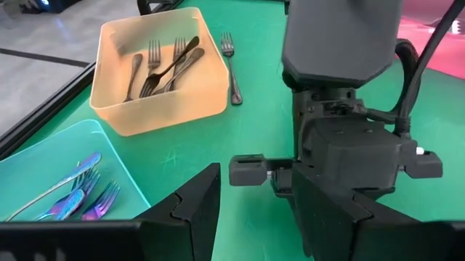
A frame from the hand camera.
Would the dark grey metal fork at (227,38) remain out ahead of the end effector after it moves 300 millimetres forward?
Yes
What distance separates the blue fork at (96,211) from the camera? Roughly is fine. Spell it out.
Two hundred sixty millimetres
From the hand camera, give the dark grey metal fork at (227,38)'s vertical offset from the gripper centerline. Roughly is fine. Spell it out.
Up seventy-three millimetres
